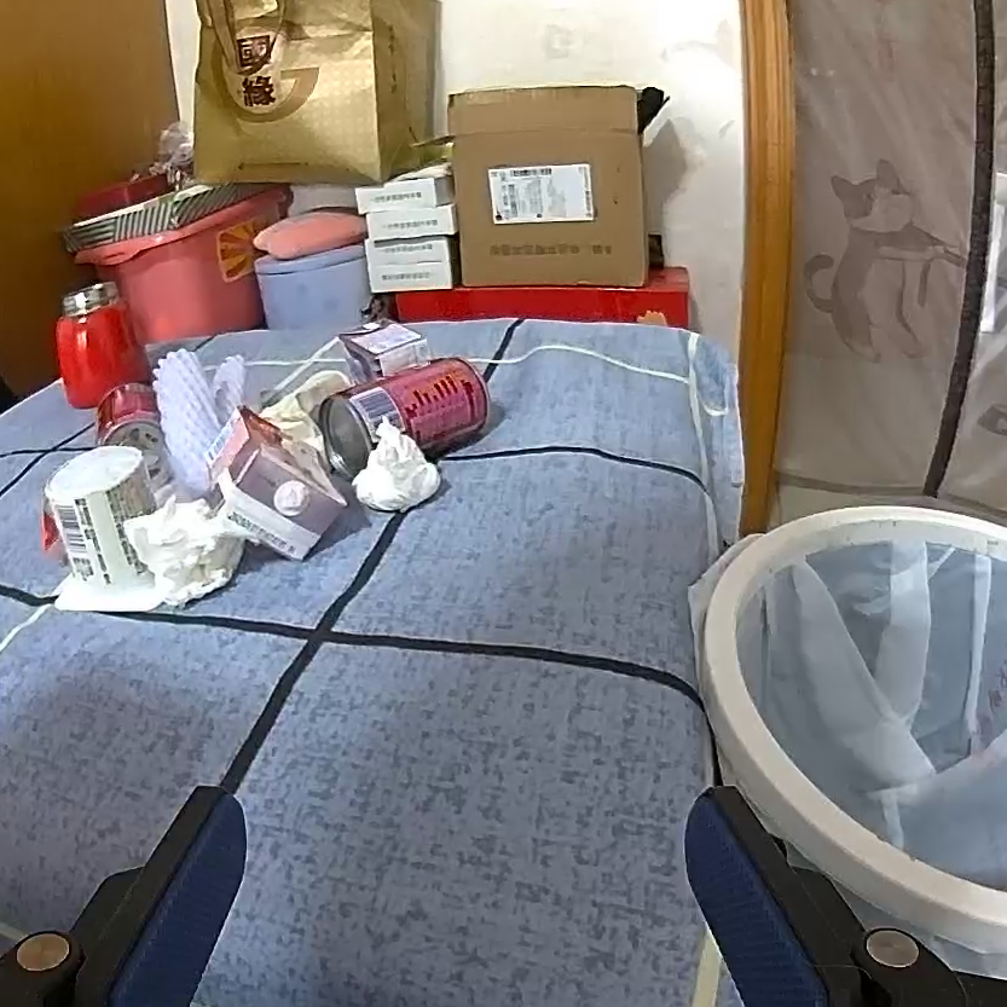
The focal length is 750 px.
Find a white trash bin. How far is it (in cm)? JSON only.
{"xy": [938, 701], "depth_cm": 35.9}
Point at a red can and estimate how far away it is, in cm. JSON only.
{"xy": [435, 400], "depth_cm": 39.2}
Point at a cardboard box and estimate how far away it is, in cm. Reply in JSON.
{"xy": [542, 161], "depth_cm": 80.0}
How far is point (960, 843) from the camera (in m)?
0.324
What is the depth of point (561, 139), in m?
0.777
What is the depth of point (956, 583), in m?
0.327
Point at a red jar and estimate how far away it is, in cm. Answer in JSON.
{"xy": [99, 357], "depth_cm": 56.8}
